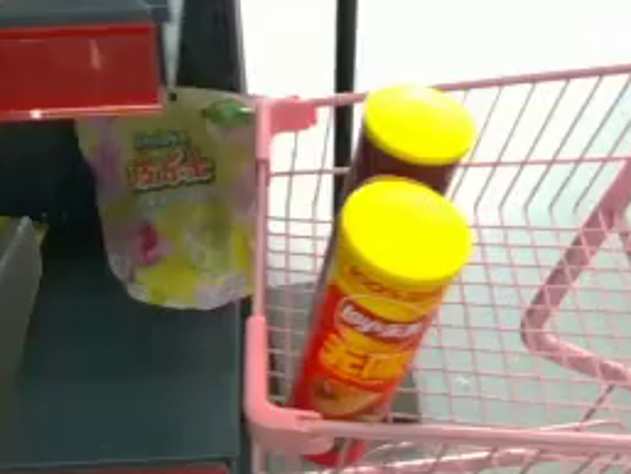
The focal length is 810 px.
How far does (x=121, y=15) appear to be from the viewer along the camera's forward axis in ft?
1.117

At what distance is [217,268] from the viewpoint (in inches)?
28.16

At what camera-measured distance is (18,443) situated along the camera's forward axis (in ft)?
2.116

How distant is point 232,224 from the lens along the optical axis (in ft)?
2.292

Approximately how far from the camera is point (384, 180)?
0.463 meters

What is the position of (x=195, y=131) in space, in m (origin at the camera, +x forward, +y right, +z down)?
(0.674, -0.102, -0.086)

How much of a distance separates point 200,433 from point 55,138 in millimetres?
309

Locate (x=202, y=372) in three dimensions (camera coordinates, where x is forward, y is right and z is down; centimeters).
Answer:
(69.7, -10.1, 11.9)

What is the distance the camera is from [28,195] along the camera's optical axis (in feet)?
2.609

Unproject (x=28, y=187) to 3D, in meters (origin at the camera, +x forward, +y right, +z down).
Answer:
(0.788, -0.285, -0.047)

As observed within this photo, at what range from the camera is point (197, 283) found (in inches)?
28.35

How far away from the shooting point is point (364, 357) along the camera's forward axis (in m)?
0.444

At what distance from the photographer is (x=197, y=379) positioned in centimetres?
69.2
